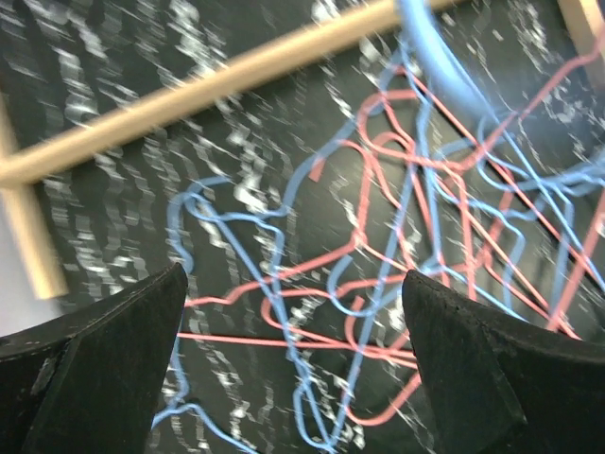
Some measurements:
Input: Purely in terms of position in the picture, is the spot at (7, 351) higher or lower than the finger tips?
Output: The spot at (7, 351) is lower in the picture.
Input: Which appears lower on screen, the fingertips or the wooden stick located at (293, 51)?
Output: The fingertips are lower in the camera image.
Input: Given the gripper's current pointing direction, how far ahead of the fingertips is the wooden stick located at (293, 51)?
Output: 10.6 inches more.
